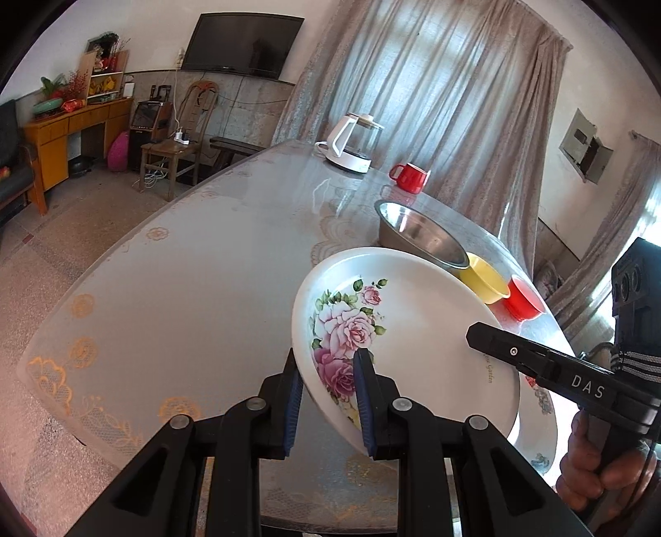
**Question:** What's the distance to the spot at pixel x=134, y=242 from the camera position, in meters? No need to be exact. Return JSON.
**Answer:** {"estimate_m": 0.21}

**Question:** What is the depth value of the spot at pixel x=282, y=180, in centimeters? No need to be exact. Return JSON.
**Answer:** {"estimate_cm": 45}

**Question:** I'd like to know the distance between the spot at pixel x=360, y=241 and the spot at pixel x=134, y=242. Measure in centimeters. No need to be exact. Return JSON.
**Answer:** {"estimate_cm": 30}

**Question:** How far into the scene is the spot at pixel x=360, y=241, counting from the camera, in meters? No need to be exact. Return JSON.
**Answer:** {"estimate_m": 0.37}

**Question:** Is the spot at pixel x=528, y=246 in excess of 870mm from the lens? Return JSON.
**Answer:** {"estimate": true}

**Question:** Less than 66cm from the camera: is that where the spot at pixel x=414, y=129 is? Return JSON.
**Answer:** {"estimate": false}

